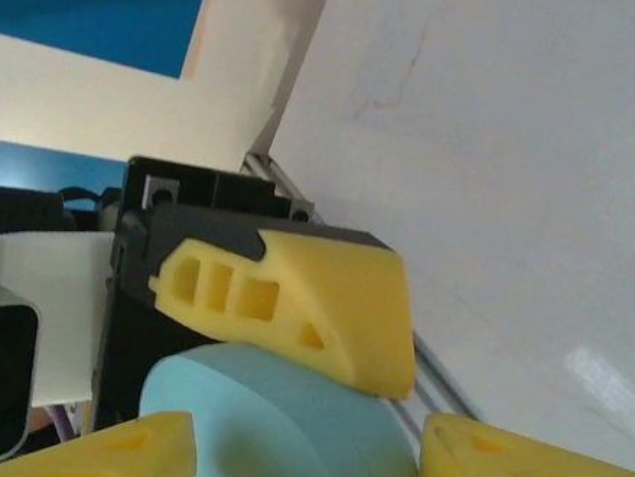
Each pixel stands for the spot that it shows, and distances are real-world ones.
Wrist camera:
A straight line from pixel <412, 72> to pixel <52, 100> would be 418 millimetres long.
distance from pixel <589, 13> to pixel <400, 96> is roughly 191 millimetres
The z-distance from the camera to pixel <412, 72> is 539 millimetres.
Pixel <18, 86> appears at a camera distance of 630 millimetres.
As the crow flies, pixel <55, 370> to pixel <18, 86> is 580 millimetres.
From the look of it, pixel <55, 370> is 160 millimetres from the camera.
